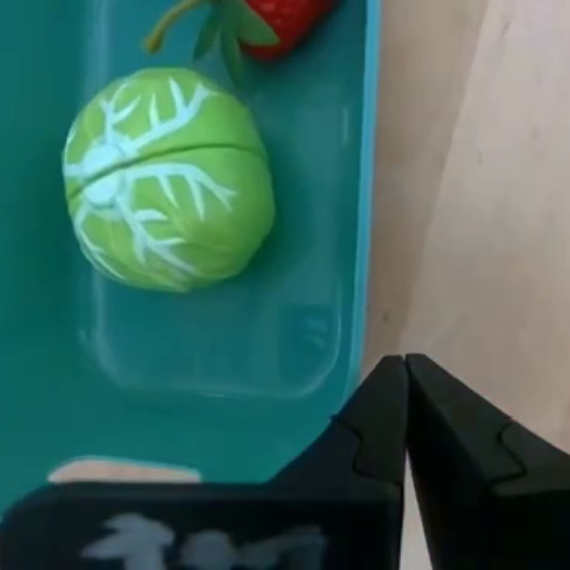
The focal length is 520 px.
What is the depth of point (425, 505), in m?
0.086
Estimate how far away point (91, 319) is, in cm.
16.4
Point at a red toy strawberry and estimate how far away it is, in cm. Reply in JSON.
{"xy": [260, 26], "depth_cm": 13.8}
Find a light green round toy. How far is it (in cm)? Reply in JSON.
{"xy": [168, 184], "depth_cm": 12.2}
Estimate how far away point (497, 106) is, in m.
0.143
